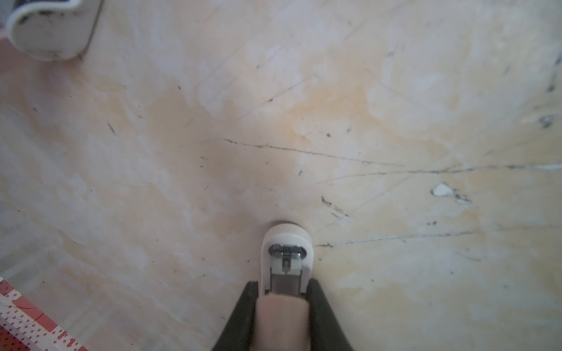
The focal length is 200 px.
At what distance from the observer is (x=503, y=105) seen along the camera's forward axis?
0.066 m

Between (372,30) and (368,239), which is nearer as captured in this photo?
(372,30)

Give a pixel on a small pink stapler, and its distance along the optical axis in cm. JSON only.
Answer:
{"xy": [287, 243], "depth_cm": 10.1}

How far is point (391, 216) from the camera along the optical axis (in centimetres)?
9.2

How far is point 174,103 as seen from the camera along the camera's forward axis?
9.7cm

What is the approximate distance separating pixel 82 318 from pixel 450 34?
0.421m

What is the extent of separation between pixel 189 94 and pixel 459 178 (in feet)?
0.395

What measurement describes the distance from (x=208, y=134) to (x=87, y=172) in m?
0.104

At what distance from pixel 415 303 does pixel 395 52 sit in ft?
0.387

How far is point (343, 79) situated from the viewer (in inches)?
2.95

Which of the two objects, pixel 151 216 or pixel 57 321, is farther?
pixel 57 321

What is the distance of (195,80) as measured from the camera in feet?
0.295

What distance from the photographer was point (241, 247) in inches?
4.95

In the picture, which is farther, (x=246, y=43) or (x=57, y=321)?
(x=57, y=321)

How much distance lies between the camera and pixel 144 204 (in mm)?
133

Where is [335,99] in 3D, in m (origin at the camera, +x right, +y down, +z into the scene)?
(0.020, -0.027, 0.078)

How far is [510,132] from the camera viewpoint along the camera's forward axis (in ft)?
0.224

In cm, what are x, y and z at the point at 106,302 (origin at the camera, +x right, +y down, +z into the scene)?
(-19.3, 13.1, 21.3)
